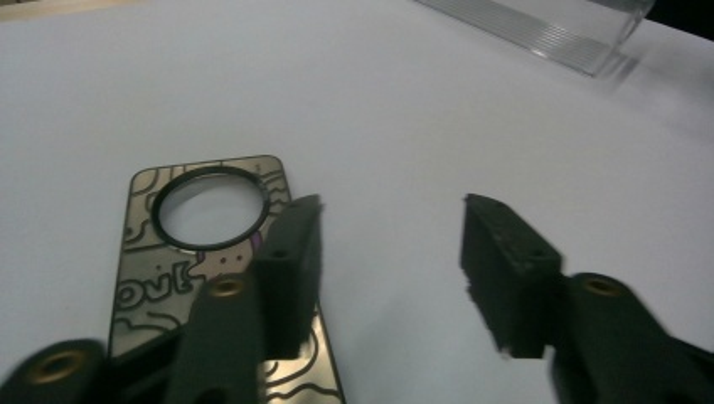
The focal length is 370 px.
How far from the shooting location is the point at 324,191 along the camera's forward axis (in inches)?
8.37

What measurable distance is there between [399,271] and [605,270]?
0.378 ft

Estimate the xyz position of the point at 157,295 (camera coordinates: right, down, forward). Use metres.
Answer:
(-0.082, 0.039, 0.149)

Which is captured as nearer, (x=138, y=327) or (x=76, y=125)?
(x=138, y=327)

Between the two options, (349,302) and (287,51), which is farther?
(287,51)

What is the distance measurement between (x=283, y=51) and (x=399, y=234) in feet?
0.69

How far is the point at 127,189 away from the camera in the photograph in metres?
0.20

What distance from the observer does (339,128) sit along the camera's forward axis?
0.834 ft

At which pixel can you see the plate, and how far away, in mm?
[197, 270], 159 mm

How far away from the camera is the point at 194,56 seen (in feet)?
0.98

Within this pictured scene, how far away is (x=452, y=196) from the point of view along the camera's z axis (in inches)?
8.76

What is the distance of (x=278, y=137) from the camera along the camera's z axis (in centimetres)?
24.0

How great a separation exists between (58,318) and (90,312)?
0.037 feet

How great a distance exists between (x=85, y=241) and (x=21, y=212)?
0.130ft

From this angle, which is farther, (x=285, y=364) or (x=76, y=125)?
(x=76, y=125)

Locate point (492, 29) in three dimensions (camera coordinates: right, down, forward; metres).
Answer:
(0.151, -0.190, 0.401)

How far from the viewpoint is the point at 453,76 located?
0.32 meters

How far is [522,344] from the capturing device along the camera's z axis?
0.239 feet
